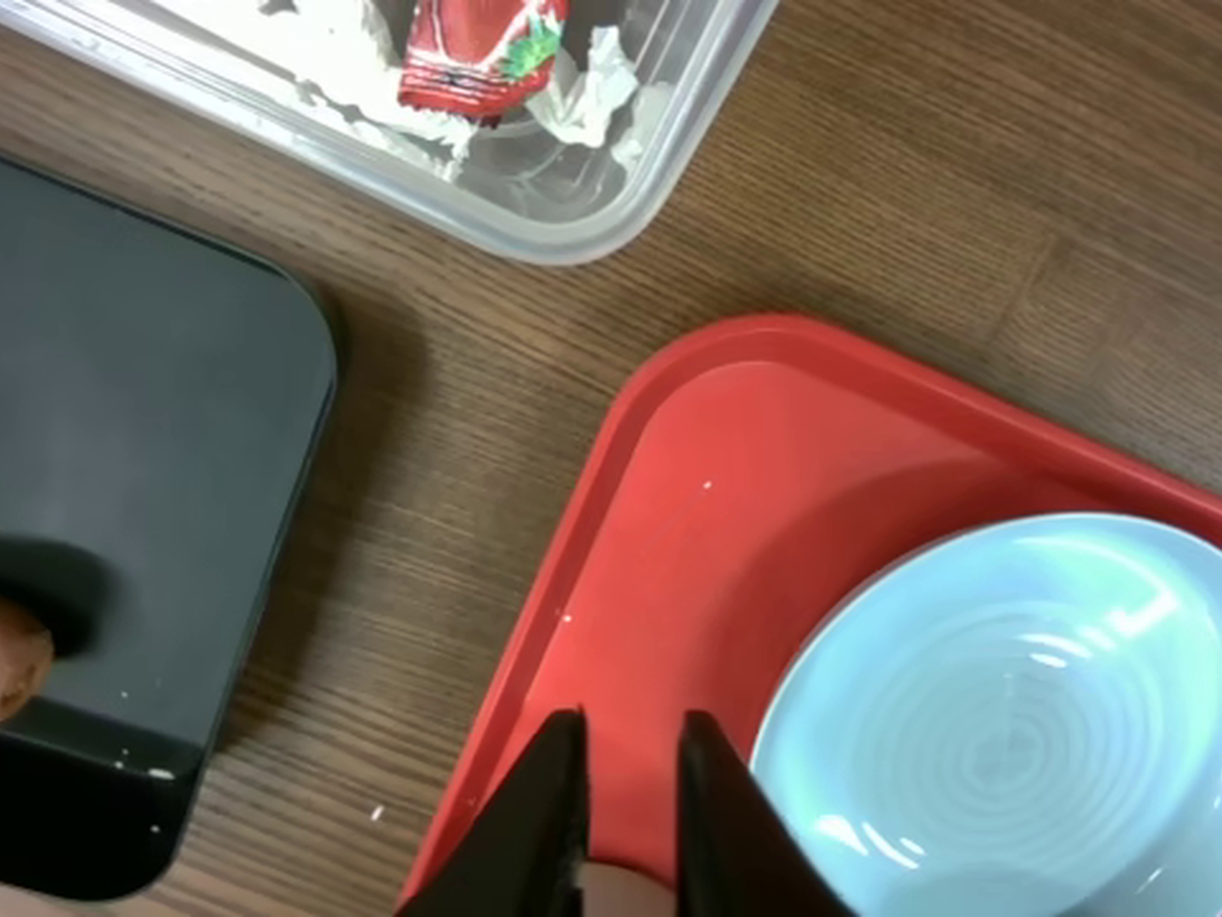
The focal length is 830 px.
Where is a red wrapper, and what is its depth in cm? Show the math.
Pixel: (479, 52)
Opposite edges: (406, 59), (553, 59)
Size in the image = 553 - 406 = 147 px
True size ≈ 3.1 cm
Depth = focal length × true size / size in the image = 830 × 3.1 / 147 = 17.5 cm
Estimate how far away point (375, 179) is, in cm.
21.6
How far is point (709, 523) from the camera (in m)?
0.248
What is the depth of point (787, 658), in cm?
26.3
